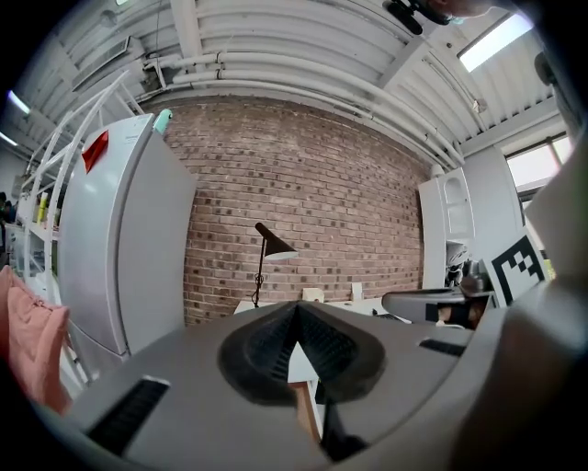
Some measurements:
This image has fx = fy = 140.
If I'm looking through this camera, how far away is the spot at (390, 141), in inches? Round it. 52 in.
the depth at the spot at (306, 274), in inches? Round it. 36 in.
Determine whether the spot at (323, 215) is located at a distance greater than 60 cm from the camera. Yes.
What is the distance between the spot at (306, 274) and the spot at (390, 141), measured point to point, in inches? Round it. 72 in.
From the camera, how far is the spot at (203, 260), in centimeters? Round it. 78 cm.
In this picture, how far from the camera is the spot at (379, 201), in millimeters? 1125 mm.
